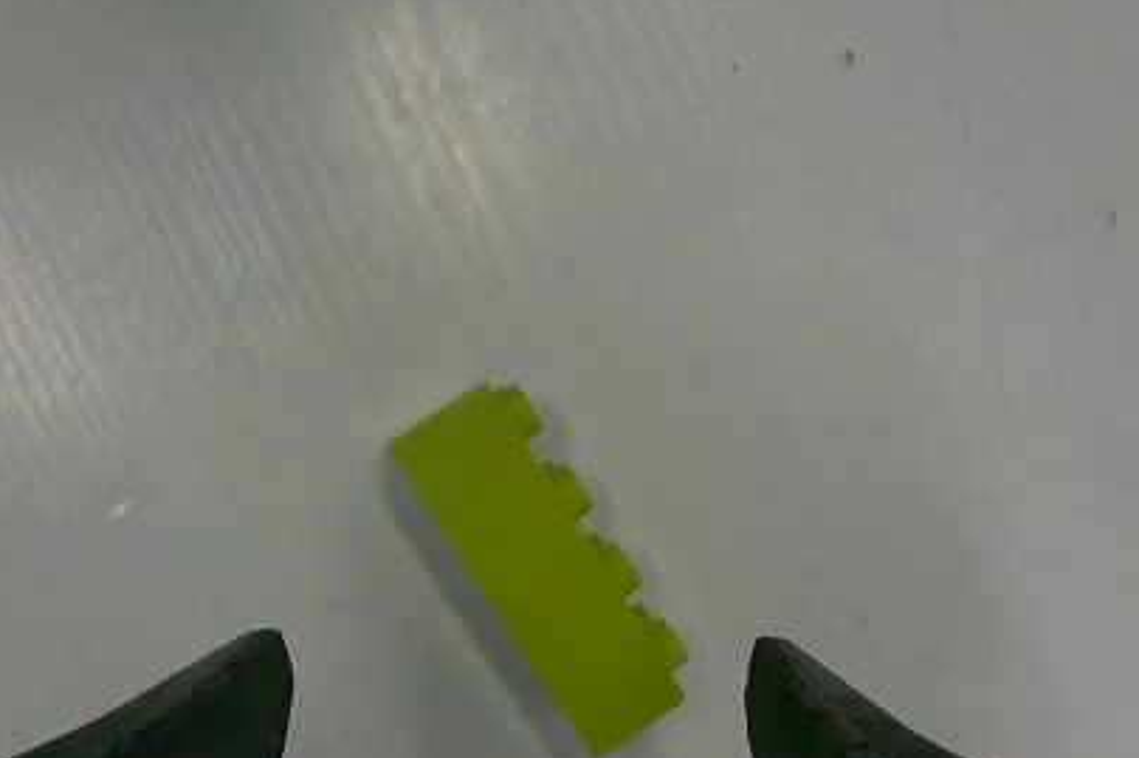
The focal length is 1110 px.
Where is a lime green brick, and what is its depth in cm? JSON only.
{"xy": [539, 570], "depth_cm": 18.0}
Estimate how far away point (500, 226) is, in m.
0.202
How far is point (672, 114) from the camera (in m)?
0.204
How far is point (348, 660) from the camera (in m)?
0.205
